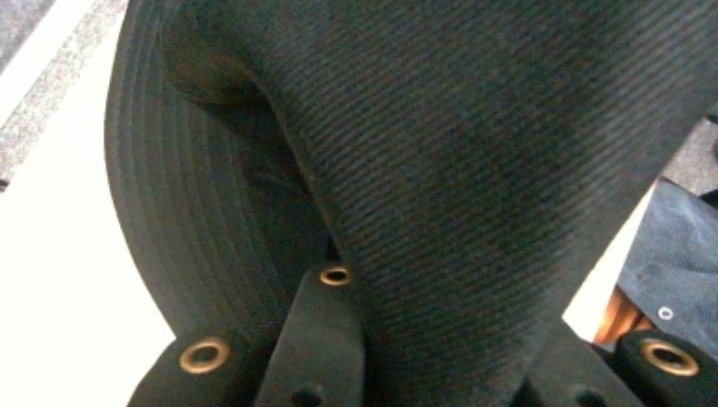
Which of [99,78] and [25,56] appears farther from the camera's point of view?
[25,56]

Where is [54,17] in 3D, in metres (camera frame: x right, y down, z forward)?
(-0.851, -0.519, 1.102)

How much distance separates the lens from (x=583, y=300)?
409mm

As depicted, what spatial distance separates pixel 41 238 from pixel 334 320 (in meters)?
0.463

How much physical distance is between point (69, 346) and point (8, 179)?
0.924 m

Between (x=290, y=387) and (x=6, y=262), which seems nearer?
(x=290, y=387)

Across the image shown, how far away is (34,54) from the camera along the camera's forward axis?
3.573ft

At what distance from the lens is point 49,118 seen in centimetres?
107.0

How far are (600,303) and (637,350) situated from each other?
15.83 inches

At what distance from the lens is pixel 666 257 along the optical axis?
18.07 inches

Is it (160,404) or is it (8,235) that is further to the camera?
(8,235)

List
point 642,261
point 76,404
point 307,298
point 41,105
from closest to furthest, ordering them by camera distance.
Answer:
1. point 307,298
2. point 76,404
3. point 642,261
4. point 41,105

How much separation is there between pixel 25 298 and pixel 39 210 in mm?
88

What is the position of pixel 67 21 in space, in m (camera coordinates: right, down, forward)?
(-0.816, -0.509, 1.104)

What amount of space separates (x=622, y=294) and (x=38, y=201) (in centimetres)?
63.5

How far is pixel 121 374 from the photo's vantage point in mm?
392

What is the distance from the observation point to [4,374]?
39.0cm

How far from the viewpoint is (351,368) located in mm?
63

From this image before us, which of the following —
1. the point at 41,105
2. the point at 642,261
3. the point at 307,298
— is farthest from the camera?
the point at 41,105

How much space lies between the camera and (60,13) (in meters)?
1.104

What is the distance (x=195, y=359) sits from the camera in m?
0.066

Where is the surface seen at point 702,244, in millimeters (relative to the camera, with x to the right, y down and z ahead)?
(387, 46, 455)

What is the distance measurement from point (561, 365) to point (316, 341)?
0.039 meters
